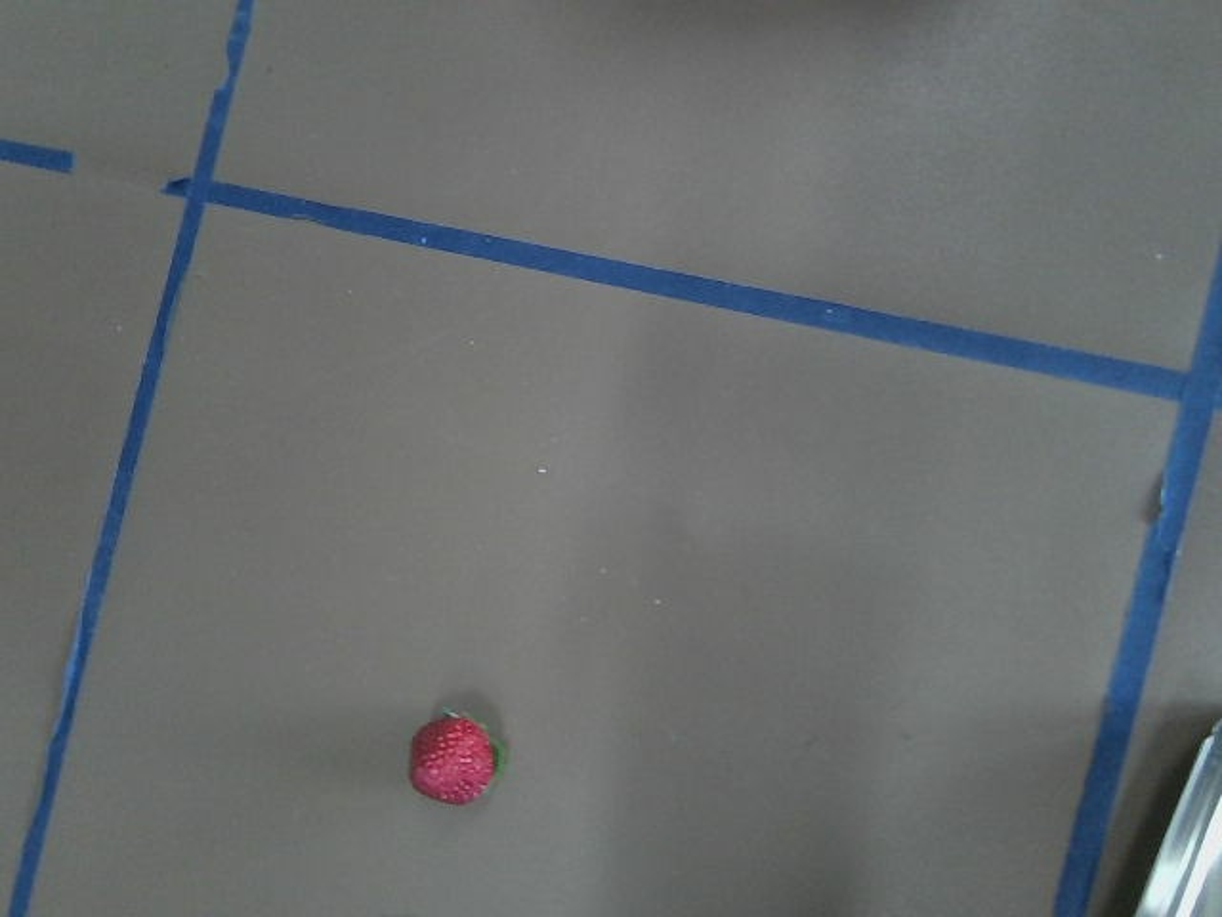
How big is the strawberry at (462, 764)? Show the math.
Physical span ~ 3.2 cm
Opposite edges: (412, 739), (491, 778)
Span in the image = sqrt((491 - 412)**2 + (778 - 739)**2) = 88 px
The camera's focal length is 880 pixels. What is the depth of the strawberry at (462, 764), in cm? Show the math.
Depth = focal length * physical span / span in the image = 880 * 3.2 / 88 = 32.0 cm
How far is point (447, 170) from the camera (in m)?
0.360
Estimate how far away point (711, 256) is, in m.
0.331
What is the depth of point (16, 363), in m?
0.408
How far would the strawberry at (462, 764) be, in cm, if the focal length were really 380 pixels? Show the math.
Depth = focal length * physical span / span in the image = 380 * 3.2 / 88 = 13.8 cm
